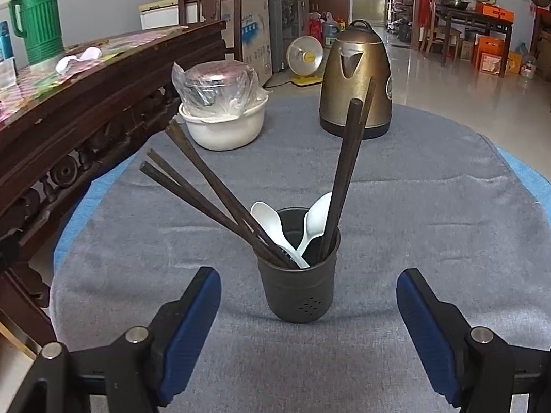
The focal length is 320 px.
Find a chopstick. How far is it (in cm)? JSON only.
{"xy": [236, 209], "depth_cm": 25.1}
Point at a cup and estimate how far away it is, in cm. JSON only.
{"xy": [298, 297], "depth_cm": 29.3}
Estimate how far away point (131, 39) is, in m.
0.780
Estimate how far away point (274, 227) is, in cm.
30.7
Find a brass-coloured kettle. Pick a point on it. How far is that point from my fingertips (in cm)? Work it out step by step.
Where the fingertips would meet: at (308, 274), depth ≈ 12.9 cm
Brass-coloured kettle: at (358, 57), depth ≈ 56.7 cm
Forward = object depth − fingertip depth = 56.7 − 12.9 = 43.8 cm
Right of the fingertips ≈ 10.0 cm
Down from the fingertips ≈ -28.5 cm
Total distance = √(forward² + right² + down²) = √(43.8² + 10.0² + (-28.5)²) = 53.2 cm
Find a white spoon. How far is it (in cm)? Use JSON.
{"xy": [261, 211], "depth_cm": 29.5}
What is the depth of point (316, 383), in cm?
26.9
